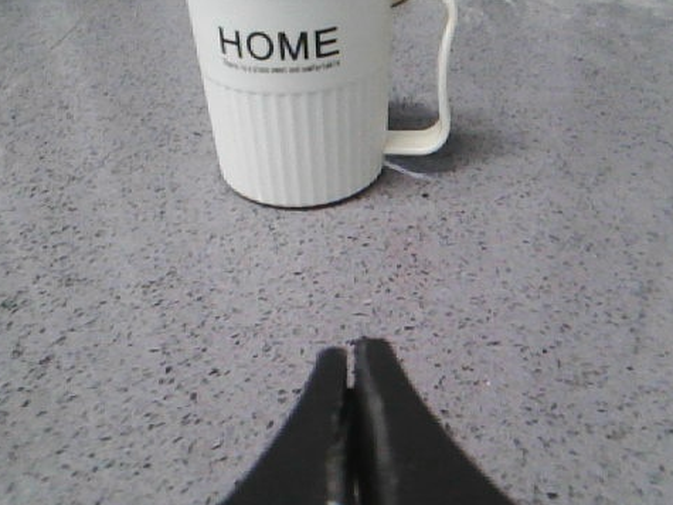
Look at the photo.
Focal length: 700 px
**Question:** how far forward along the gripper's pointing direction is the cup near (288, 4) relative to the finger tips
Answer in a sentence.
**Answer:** The approach-axis offset between the TCP and the cup near (288, 4) is 156 mm.

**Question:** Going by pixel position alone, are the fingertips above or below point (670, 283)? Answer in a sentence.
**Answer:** In the frame, the fingertips are below point (670, 283).

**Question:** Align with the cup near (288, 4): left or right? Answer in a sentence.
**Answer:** To reach the cup near (288, 4), the hand has to go left.

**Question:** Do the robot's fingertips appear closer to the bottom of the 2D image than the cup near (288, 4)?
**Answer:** Yes.

